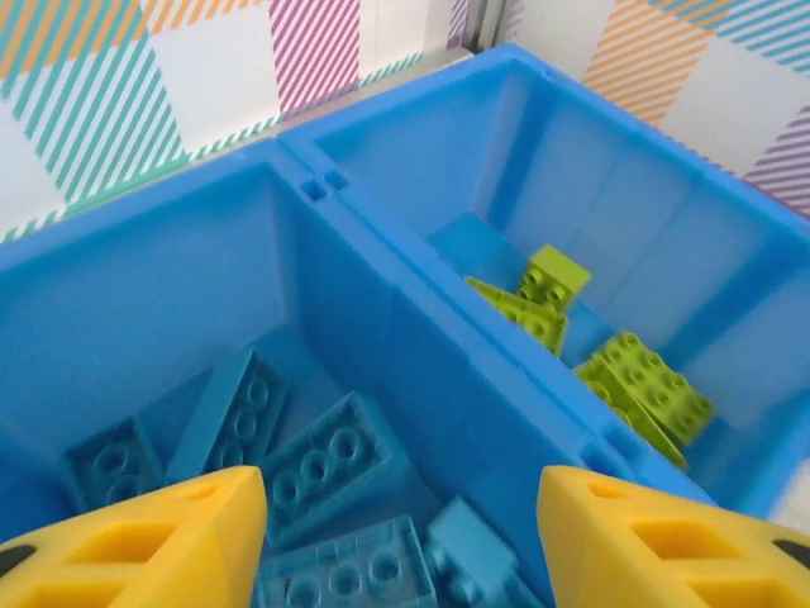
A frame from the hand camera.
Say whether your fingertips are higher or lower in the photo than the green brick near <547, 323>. The fingertips are lower in the photo.
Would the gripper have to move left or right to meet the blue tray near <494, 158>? Right.
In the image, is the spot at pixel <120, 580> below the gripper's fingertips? Yes.
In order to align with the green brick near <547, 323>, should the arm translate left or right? Looks like right.
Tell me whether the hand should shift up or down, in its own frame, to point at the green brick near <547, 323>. It's down in the gripper's frame.
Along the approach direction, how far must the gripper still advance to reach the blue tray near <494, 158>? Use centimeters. 24.5 cm forward.
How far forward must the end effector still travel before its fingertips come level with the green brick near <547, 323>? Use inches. Around 7.1 in to go.
